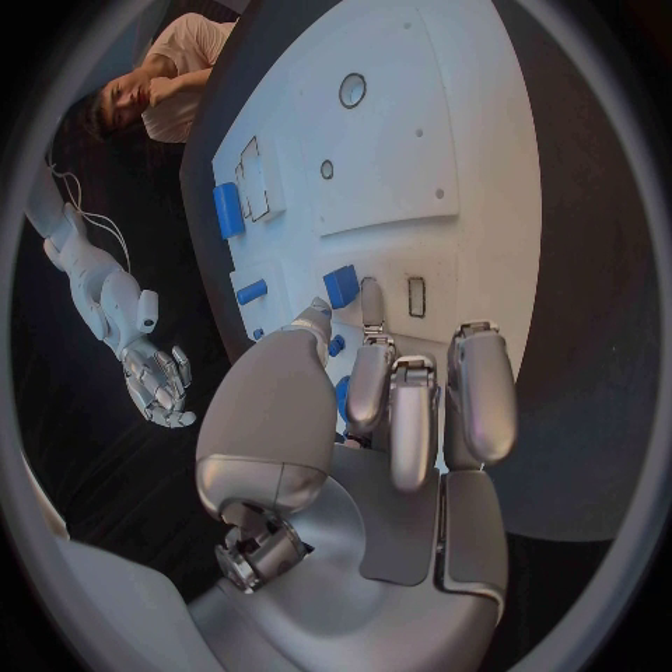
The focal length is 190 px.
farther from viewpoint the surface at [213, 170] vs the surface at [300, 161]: The surface at [213, 170]
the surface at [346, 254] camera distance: 15.2 centimeters
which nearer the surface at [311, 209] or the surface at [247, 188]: The surface at [311, 209]
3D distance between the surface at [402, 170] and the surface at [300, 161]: 9.9 centimeters
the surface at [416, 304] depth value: 12.9 centimeters
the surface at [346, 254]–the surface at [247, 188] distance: 14.5 centimeters
